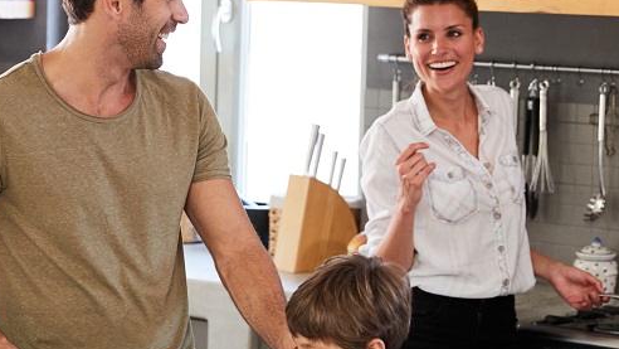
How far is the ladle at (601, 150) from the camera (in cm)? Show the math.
Endpoints: (607, 80), (593, 221)
Physical size ≈ 34.6 cm
Apparent size = sqrt((607 - 593)^2 + (221 - 80)^2) = 142 px
Focal length ≈ 1800 px
Depth = focal length * physical size / apparent size = 1800 * 34.6 / 142 = 438.6 cm
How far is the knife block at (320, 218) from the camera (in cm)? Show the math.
Endpoints: (307, 175), (307, 273)
Physical size ≈ 24.4 cm
Apparent size = 273 - 175 = 98 px
Depth = focal length * physical size / apparent size = 1800 * 24.4 / 98 = 448.2 cm
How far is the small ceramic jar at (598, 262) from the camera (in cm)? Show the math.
Endpoints: (576, 252), (615, 288)
Physical size ≈ 12.8 cm
Apparent size = sqrt((615 - 576)^2 + (288 - 252)^2) = 53 px
Depth = focal length * physical size / apparent size = 1800 * 12.8 / 53 = 434.7 cm
